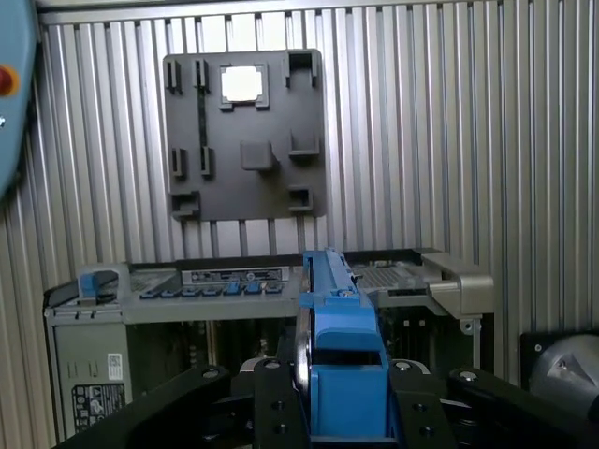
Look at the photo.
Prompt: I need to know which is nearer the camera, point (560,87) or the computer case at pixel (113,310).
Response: the computer case at pixel (113,310)

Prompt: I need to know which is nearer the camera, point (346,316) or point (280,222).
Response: point (346,316)

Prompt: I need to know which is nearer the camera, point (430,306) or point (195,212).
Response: point (430,306)

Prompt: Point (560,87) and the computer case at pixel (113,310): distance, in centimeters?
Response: about 60.9 cm

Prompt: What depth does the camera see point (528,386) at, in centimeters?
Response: about 53.0 cm

